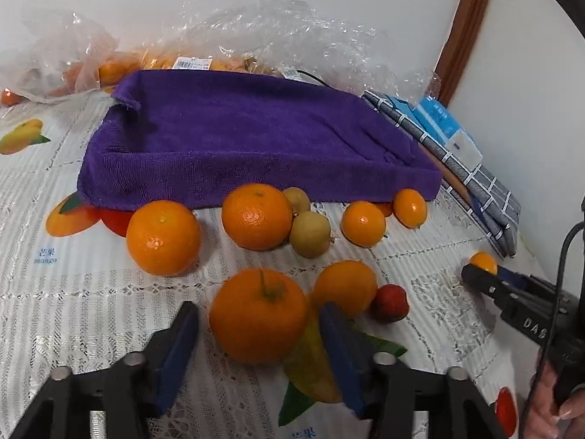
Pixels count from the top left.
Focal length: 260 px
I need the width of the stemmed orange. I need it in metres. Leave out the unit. 0.038
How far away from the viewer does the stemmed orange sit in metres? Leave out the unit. 0.097
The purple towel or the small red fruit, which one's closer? small red fruit
